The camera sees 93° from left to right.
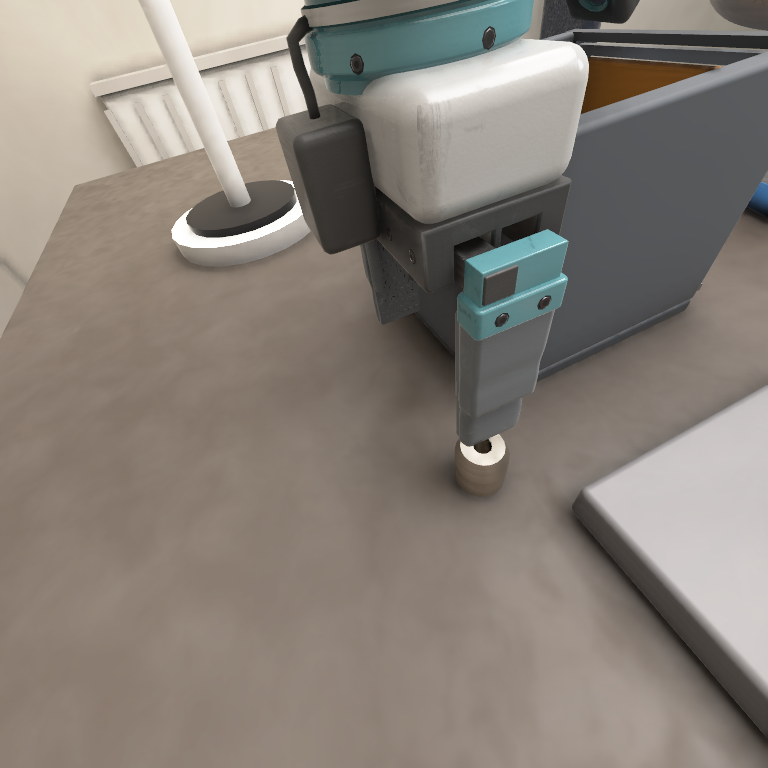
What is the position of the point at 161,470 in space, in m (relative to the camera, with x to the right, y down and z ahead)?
(-0.160, 0.062, 0.260)

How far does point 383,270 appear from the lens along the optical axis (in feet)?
0.688

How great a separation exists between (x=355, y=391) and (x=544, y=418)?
13.7cm

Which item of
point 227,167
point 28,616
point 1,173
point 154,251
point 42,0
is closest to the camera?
point 28,616

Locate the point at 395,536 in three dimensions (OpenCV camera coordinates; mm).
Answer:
(7, 87, 206)

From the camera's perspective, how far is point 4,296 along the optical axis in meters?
1.384

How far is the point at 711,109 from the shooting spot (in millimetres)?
162

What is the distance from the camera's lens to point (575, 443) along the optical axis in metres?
0.227

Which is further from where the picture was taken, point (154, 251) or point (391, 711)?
point (154, 251)

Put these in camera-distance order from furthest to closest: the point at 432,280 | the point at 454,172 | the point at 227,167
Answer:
1. the point at 227,167
2. the point at 432,280
3. the point at 454,172

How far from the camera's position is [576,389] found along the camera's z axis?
254 millimetres

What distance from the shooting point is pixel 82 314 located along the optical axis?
42.5 cm

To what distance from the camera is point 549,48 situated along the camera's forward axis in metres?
0.083

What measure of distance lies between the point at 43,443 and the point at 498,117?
387 mm

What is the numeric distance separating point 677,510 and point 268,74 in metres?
1.798

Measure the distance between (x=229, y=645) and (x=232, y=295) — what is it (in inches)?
13.07

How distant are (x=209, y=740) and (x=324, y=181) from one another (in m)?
0.232

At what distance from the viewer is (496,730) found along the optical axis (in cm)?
14.9

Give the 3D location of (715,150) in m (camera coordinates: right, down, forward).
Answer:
(0.166, -0.117, 0.181)

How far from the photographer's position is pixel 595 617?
0.169 meters

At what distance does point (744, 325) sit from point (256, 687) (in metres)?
0.390

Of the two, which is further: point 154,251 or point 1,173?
point 1,173
